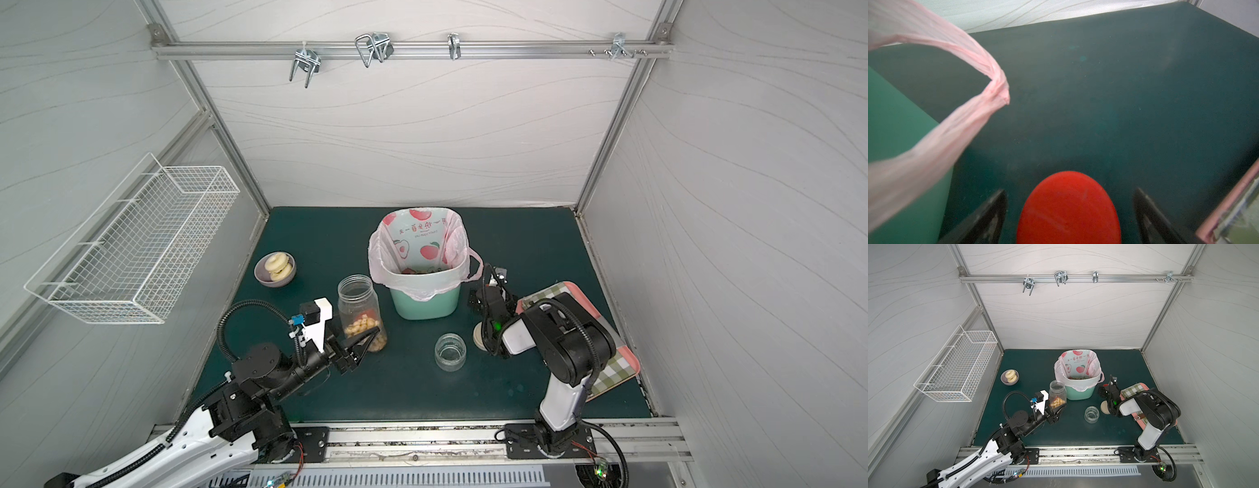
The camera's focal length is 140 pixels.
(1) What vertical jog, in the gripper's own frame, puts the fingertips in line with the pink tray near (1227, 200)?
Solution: 0.8 cm down.
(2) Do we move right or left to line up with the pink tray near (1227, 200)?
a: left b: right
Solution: b
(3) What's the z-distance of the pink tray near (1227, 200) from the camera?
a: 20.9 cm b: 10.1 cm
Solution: b
